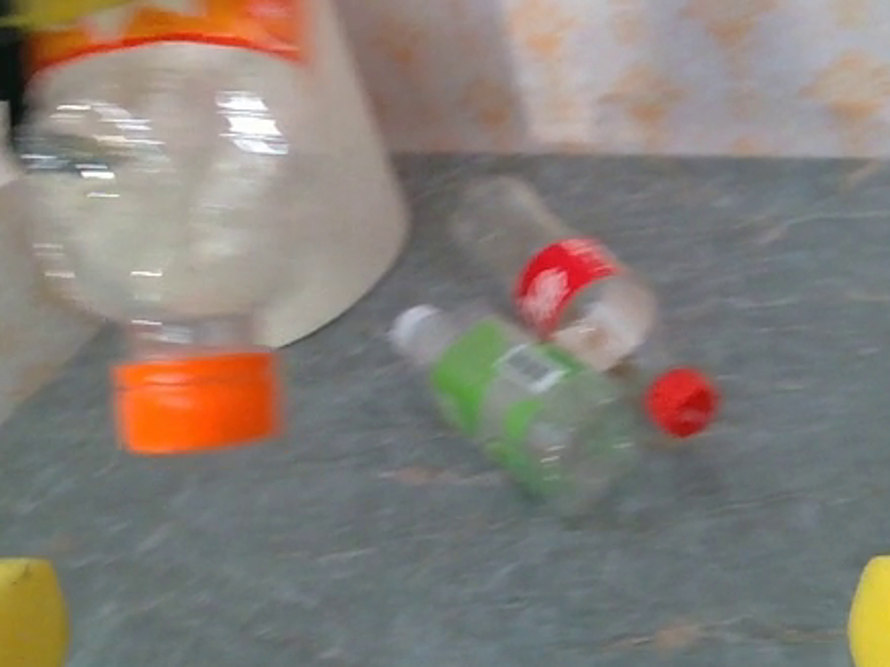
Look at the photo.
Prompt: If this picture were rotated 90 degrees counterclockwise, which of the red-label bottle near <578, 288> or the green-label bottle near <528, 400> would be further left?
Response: The red-label bottle.

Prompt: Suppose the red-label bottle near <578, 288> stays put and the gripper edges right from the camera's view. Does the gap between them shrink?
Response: Yes.

